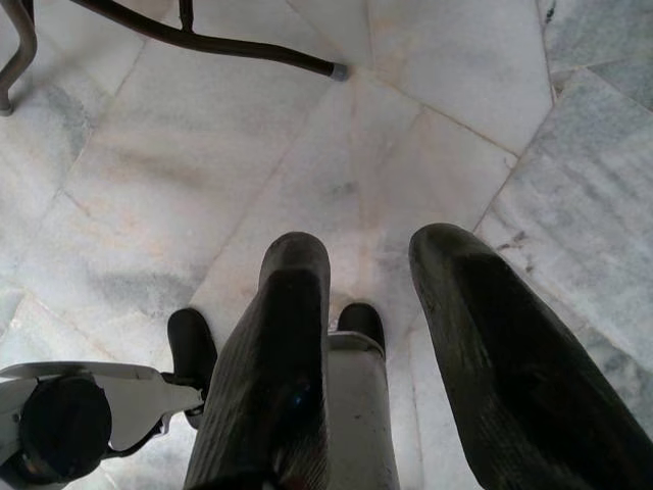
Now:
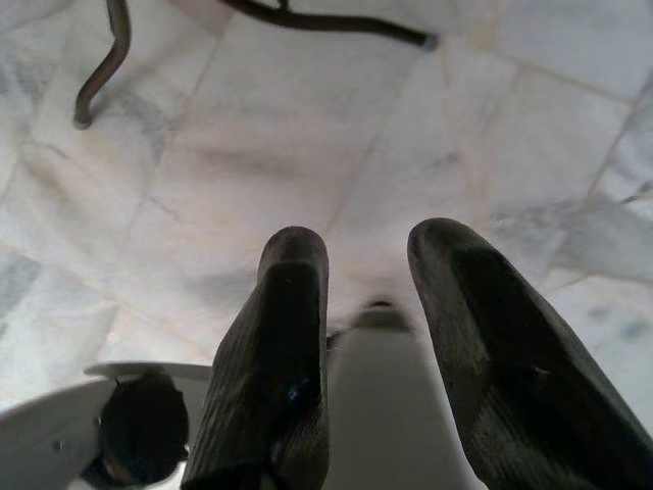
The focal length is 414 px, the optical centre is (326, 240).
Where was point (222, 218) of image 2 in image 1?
[130, 220]
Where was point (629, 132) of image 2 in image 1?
[512, 182]
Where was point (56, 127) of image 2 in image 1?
out of view
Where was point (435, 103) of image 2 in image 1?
[339, 132]
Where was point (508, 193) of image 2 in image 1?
[397, 226]
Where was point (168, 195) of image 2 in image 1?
[82, 191]
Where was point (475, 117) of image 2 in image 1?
[375, 151]
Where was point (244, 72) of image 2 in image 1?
[165, 80]
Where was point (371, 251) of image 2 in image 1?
hidden
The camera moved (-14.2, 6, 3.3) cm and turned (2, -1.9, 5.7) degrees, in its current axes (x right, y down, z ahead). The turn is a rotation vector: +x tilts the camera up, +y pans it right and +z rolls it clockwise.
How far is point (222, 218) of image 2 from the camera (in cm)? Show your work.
Same point in image 1: (130, 220)
Lens distortion: small
Corrected for the turn = (130, 220) rotated by (-2, 1.9, -5.7) degrees = (146, 253)
Disparity in x = 146 - 222 = -76 px
Pixels from centre = 146 - 326 = -180 px
Depth = (focal length · move right - pixels from centre · move ahead) / disparity = (414 · (-14.2) - (-180) · 3.3) / (-76) = (-5878.8 - (-594)) / (-76) = -5284.8 / (-76) = 69.5 cm
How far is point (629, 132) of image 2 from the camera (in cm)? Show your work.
Same point in image 1: (512, 182)
Lens distortion: small
Corrected for the turn = (512, 182) rotated by (-2, 1.9, -5.7) degrees = (522, 177)
Disparity in x = 522 - 629 = -107 px
Pixels from centre = 522 - 326 = 196 px
Depth = (focal length · move right - pixels from centre · move ahead) / disparity = (414 · (-14.2) - 196 · 3.3) / (-107) = (-5878.8 - 646.8) / (-107) = -6525.6 / (-107) = 61.0 cm
